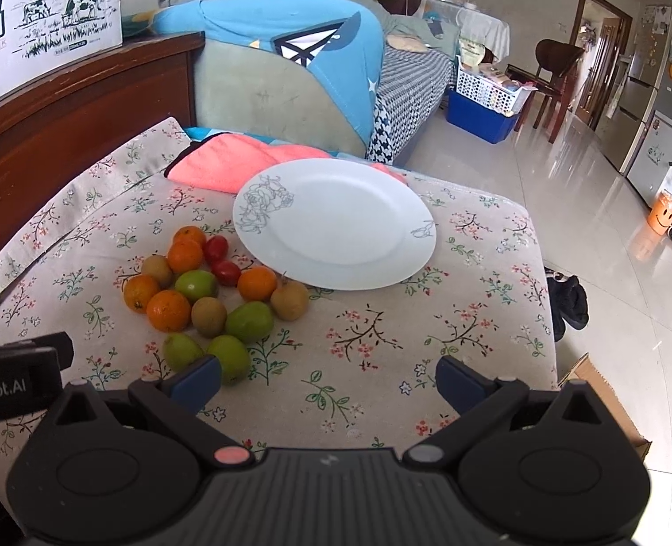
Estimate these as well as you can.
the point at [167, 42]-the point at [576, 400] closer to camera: the point at [576, 400]
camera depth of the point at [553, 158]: 1.67 m
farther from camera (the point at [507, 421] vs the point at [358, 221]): the point at [358, 221]
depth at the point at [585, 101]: 3.01 m
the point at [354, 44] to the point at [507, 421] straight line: 0.47 m
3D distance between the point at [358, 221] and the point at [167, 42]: 0.40 m
